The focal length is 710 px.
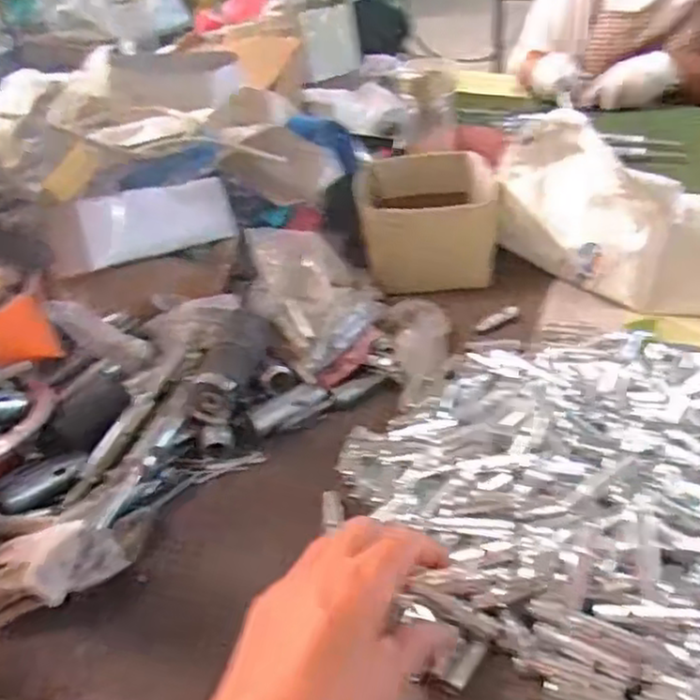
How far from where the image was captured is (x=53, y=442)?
56.4 centimetres

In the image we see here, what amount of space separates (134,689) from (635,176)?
0.570 metres

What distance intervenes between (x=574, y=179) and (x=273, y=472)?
15.53 inches

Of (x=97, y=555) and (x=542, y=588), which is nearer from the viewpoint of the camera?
(x=542, y=588)

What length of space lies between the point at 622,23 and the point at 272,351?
3.675 ft

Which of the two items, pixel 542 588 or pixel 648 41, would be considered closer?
pixel 542 588

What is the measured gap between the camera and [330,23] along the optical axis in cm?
108.3

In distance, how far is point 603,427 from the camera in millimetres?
486

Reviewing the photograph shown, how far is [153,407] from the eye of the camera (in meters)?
0.585

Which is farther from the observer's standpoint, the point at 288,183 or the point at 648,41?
the point at 648,41

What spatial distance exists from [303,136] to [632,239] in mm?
333

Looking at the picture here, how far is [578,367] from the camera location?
0.585m

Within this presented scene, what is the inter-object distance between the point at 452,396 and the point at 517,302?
0.217 meters

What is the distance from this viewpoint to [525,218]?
0.743 meters

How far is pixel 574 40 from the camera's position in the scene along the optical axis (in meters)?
1.424

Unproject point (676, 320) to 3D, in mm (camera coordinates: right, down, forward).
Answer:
(308, -28, 672)

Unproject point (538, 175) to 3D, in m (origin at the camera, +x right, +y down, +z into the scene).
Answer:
(0.189, -0.176, 0.714)

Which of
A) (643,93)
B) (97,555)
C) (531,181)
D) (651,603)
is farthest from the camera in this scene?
(643,93)

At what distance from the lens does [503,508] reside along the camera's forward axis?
0.441 metres

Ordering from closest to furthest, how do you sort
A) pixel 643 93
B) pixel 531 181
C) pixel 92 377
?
pixel 92 377
pixel 531 181
pixel 643 93

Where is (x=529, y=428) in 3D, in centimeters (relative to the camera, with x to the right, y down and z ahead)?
(12.3, 5.4, 48.8)

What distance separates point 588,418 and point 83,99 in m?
0.665

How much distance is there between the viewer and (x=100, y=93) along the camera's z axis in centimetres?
82.8
